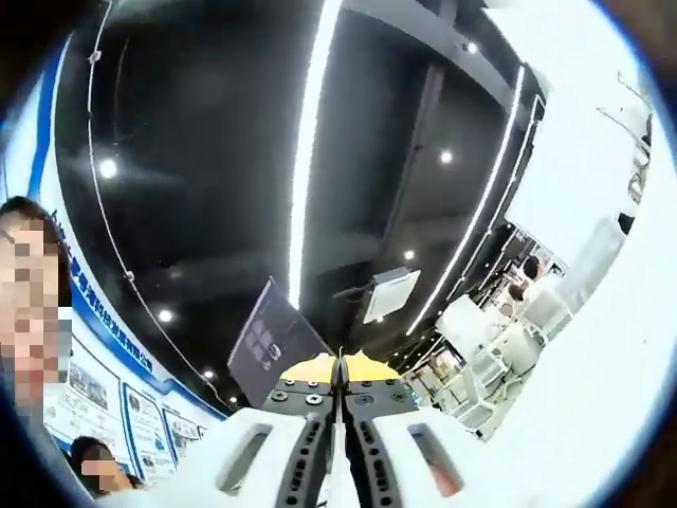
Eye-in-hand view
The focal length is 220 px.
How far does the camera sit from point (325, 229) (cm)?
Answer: Roughly 262.0 cm from the viewpoint.
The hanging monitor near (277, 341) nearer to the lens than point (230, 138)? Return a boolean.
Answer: True
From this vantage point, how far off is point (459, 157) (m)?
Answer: 2.804 m, roughly.
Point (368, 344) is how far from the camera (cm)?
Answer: 480.5 cm from the camera.
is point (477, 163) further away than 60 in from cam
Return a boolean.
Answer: True
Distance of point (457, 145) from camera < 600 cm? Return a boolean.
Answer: True
